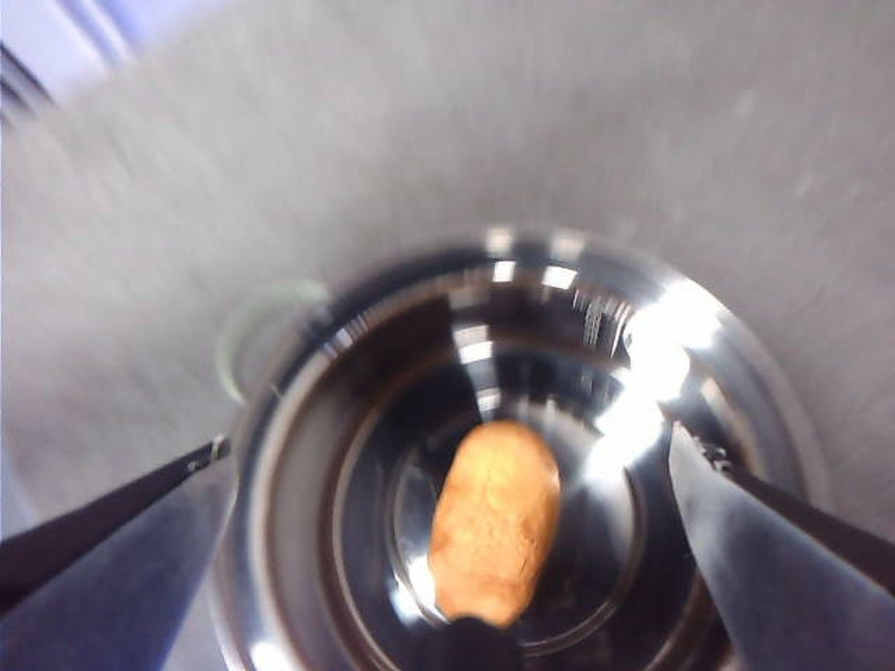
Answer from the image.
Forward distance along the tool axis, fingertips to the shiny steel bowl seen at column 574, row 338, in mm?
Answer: 186 mm.
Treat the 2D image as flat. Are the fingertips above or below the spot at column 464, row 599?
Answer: Above.
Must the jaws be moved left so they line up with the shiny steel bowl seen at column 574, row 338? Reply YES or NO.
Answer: NO.
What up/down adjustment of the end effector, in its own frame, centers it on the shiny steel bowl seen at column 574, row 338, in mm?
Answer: Down 48 mm.
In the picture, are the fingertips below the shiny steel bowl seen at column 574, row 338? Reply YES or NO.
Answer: YES.
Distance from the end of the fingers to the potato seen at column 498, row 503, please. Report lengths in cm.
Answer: 15.1 cm.
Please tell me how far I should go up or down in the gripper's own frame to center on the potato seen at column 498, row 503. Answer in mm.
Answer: Down 97 mm.
